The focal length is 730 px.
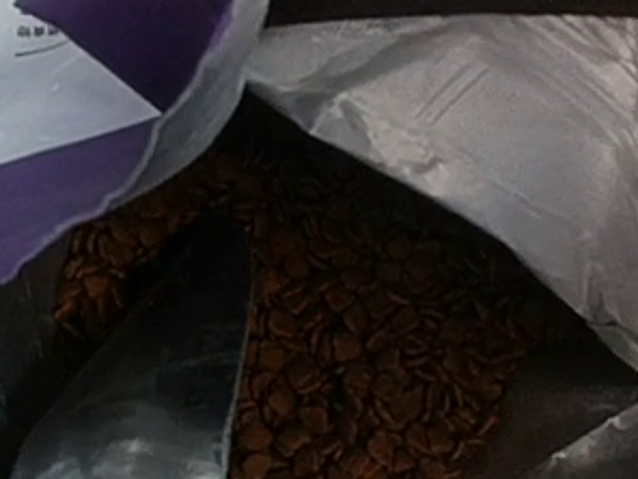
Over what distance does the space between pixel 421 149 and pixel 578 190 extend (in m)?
0.024

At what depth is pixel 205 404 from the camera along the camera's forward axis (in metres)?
0.106

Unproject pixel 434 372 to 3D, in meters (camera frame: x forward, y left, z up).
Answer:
(0.192, -0.031, -0.035)

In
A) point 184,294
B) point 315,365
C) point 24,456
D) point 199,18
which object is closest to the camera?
point 199,18

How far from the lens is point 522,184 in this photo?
106 mm

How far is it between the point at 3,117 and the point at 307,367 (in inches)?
4.23

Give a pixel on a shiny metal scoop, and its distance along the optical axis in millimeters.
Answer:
[115, 473], 97 millimeters

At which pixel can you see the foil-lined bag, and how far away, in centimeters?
(524, 149), 10.1 centimeters

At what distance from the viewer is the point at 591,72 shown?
88 millimetres

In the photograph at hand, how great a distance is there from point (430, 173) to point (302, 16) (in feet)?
0.112

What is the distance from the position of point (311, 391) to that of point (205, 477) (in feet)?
0.301

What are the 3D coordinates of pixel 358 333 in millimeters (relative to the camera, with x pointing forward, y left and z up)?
(197, -11, -25)

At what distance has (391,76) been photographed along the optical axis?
97mm

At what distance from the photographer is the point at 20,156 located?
0.107 m

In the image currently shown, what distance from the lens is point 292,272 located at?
20.5 centimetres

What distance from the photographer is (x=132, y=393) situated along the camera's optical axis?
4.26 inches

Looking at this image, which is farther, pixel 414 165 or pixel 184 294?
pixel 184 294

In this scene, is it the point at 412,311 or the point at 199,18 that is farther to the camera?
the point at 412,311

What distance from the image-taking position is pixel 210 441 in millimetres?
101
